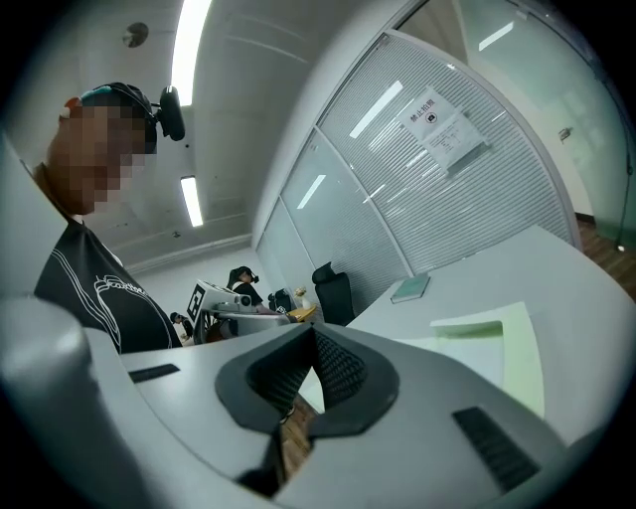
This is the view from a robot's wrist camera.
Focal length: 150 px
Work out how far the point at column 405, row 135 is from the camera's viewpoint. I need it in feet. 2.5
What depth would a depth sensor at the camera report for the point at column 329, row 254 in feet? 5.6
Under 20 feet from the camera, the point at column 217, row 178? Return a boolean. true
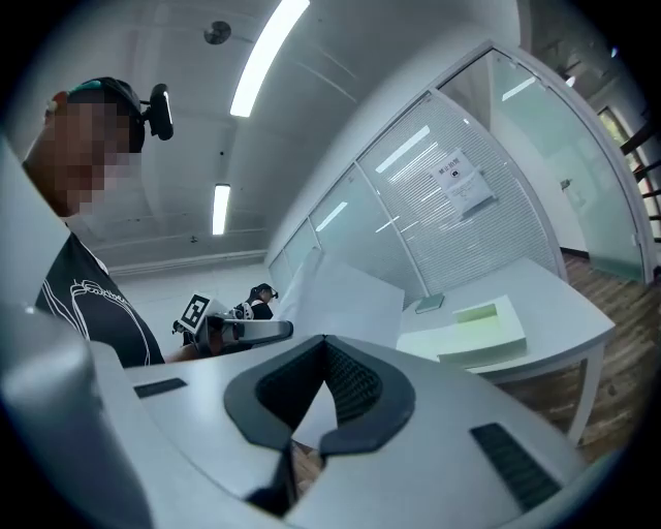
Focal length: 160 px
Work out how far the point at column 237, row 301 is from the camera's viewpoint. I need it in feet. 11.2
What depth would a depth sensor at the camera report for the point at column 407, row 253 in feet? 4.5
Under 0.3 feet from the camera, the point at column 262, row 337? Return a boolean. false
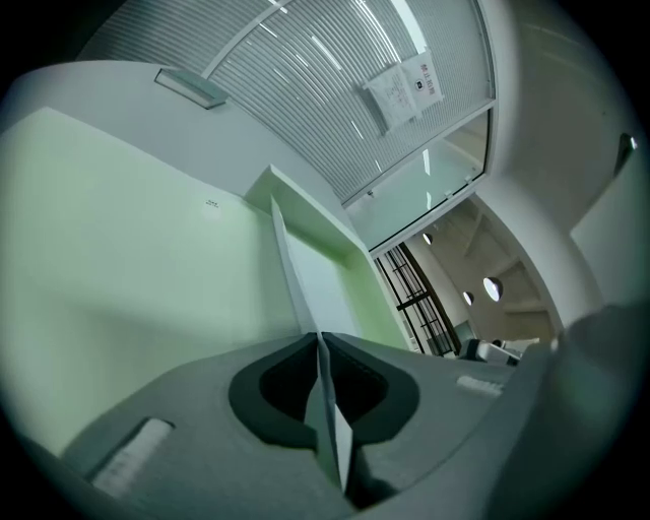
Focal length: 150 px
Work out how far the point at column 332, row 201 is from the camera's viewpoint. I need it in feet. 2.1
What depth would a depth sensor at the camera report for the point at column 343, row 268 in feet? 0.9
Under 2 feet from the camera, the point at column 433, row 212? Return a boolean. false
